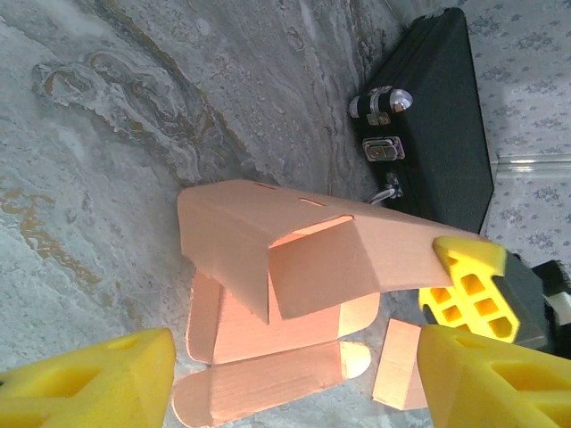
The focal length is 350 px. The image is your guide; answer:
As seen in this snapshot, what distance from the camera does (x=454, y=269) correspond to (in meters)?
0.192

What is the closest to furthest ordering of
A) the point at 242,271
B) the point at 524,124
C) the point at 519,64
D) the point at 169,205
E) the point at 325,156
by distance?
the point at 242,271, the point at 169,205, the point at 325,156, the point at 519,64, the point at 524,124

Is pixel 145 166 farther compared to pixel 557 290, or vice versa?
pixel 557 290

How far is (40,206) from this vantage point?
0.565 ft

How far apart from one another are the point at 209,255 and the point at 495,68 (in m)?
0.677

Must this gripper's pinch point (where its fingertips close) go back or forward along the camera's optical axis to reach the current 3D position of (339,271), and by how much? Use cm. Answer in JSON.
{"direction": "forward", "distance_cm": 6.7}

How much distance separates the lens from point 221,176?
0.251 m

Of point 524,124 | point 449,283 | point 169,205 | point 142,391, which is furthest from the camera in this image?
point 524,124

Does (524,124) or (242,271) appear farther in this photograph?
(524,124)

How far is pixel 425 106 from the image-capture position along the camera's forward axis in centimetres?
34.2

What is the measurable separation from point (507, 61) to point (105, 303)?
0.721 metres

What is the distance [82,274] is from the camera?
0.617 ft

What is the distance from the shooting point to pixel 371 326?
16.81 inches

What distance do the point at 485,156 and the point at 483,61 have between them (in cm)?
23.7

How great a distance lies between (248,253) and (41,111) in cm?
12.4

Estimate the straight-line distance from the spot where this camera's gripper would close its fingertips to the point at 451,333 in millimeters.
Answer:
39

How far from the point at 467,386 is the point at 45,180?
195 millimetres

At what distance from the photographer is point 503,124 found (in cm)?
76.5

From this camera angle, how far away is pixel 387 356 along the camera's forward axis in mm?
444

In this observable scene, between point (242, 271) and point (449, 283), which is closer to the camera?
point (242, 271)

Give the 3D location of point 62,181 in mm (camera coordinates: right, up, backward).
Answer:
(-117, 17, -178)

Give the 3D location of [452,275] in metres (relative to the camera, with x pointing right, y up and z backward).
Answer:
(0.090, -0.034, -0.193)

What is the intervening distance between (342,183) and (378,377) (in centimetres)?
25.8

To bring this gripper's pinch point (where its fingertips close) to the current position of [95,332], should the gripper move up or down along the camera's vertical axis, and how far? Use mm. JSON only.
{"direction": "down", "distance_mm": 31}

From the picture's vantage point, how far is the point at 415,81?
328 millimetres

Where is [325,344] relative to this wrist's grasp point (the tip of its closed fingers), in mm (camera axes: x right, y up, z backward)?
(32, -89, -241)

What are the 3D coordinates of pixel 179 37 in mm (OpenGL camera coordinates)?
(-70, 112, -220)
